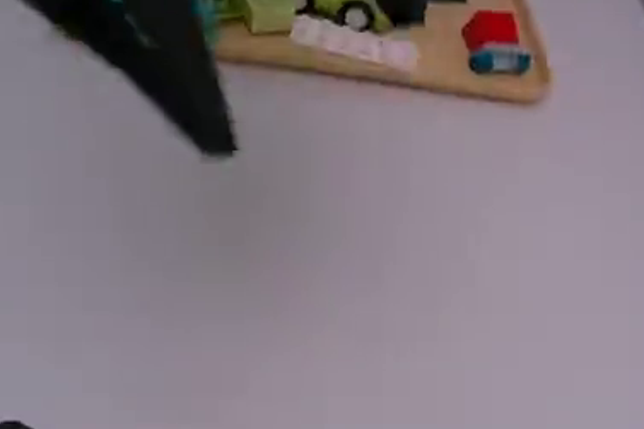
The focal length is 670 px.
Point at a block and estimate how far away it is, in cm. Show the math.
Position in the image: (270, 7)
Opposite edges: (245, 8), (292, 8)
Size in the image = 292 - 245 = 47 px
True size: about 3.4 cm
Distance = focal length * true size / size in the image = 670 * 3.4 / 47 = 48.5 cm
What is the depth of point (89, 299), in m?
0.330
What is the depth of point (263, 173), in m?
0.409
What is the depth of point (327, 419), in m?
0.318
